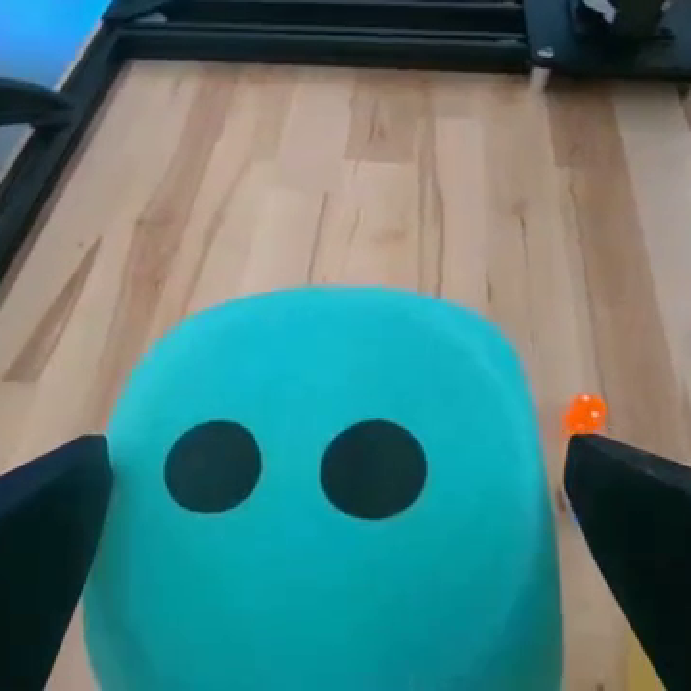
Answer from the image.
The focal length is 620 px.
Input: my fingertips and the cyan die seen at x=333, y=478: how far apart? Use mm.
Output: 6 mm
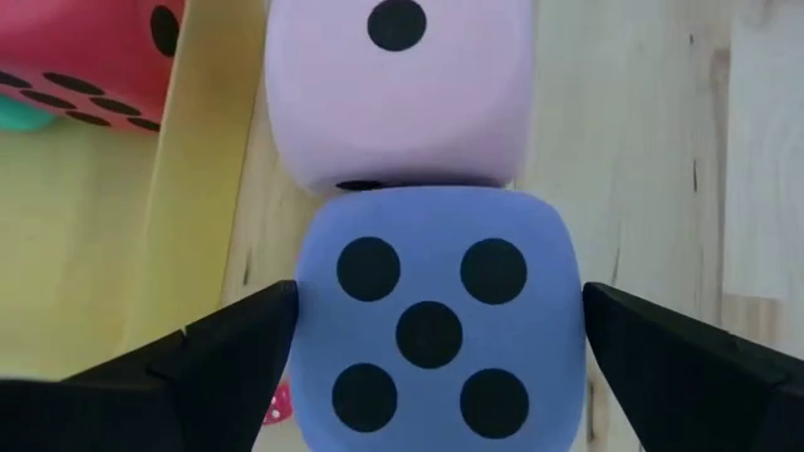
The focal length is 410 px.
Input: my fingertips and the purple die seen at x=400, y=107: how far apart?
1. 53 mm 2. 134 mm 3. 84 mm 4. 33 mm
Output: 1
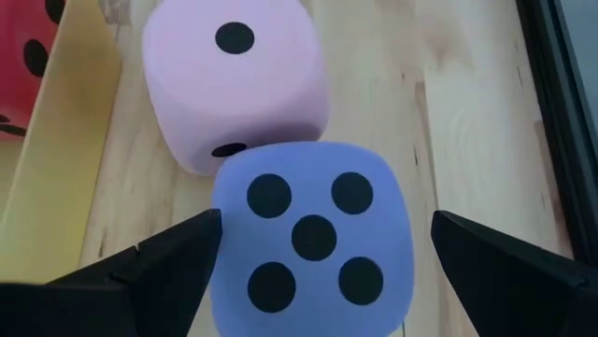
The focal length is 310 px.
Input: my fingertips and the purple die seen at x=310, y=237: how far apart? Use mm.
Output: 10 mm
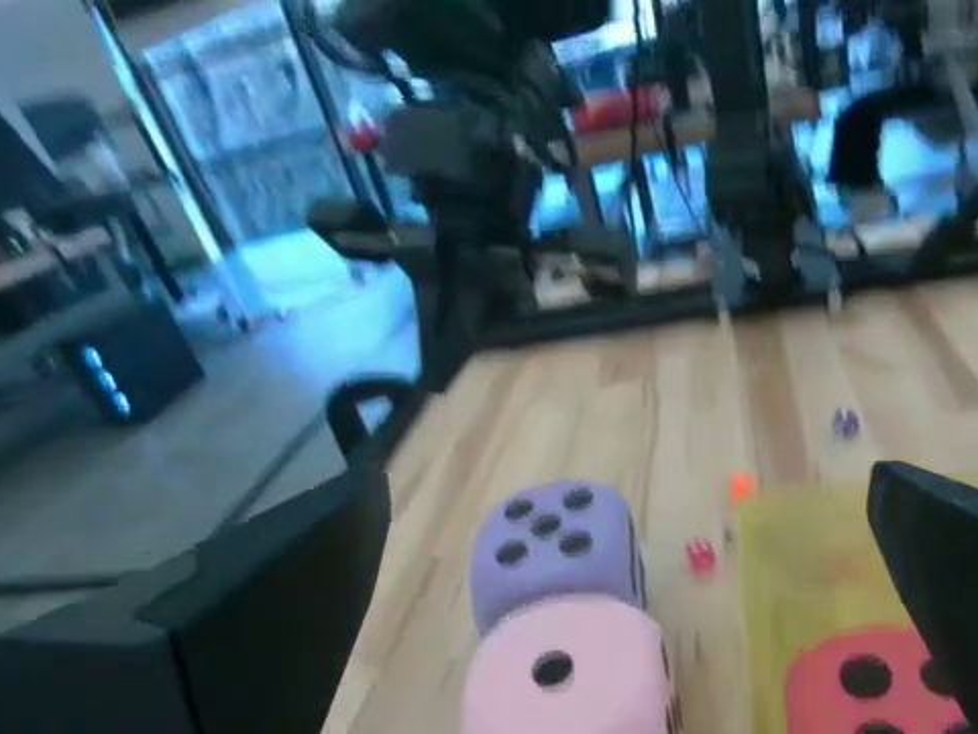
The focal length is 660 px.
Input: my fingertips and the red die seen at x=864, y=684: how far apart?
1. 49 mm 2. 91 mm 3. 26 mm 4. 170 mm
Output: 4
